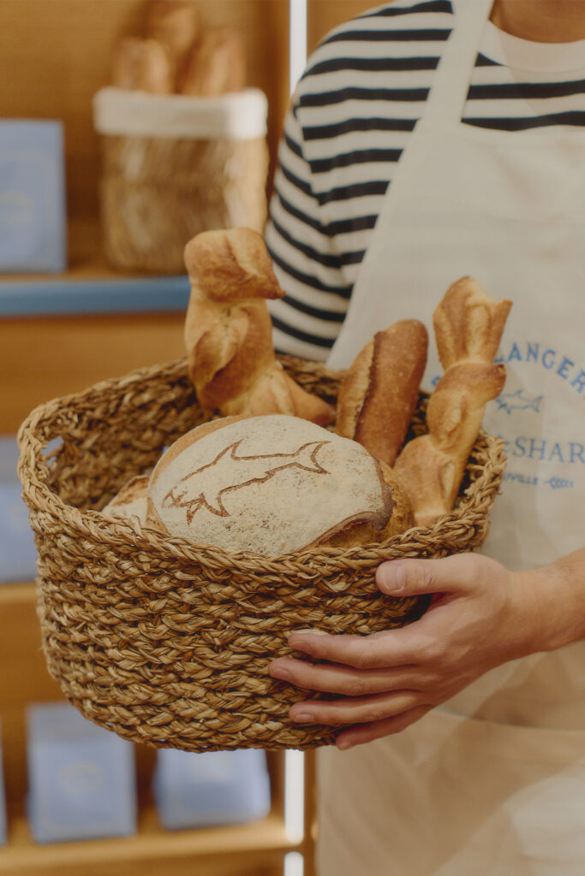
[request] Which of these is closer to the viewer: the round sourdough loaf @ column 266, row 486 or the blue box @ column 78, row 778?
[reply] The round sourdough loaf, I think.
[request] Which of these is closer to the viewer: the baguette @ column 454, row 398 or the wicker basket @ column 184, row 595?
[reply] The wicker basket, I think.
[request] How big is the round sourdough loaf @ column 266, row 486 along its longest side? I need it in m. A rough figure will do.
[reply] I make the round sourdough loaf @ column 266, row 486 about 0.18 metres.
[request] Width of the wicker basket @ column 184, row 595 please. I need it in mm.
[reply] Around 313 millimetres, I'd say.
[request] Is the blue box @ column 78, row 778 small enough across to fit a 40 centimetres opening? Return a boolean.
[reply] True
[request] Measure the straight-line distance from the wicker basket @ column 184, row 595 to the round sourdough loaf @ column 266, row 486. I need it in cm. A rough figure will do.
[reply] roughly 10 centimetres
